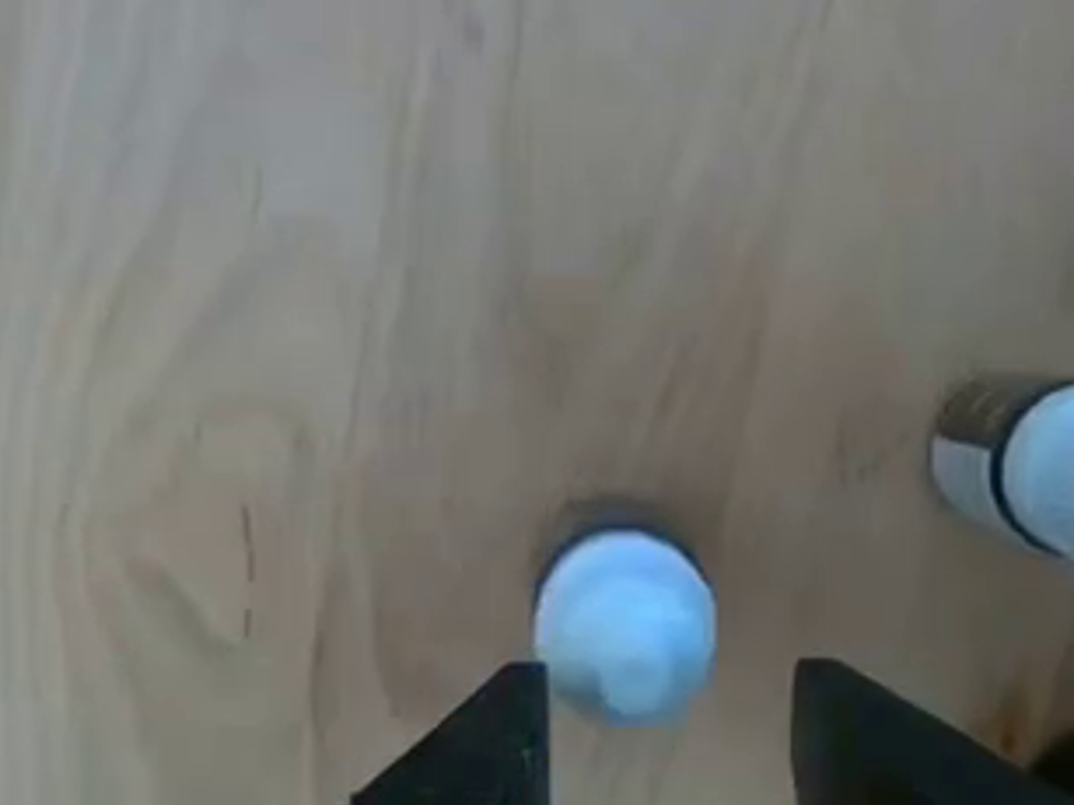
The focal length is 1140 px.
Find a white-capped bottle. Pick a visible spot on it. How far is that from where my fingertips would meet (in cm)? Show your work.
Where the fingertips would meet: at (663, 699), depth ≈ 11.0 cm
White-capped bottle: at (624, 617), depth ≈ 10.8 cm
Ahead = object depth - fingertip depth = 10.8 - 11.0 = -0.2 cm
Right of the fingertips ≈ -0.4 cm
Down from the fingertips ≈ -0.8 cm
Straight-line distance = √(ahead² + right² + down²) = √((-0.2)² + (-0.4)² + (-0.8)²) = 0.9 cm
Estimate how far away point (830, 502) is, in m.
0.140
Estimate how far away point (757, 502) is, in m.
0.140
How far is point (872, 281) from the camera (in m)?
0.135
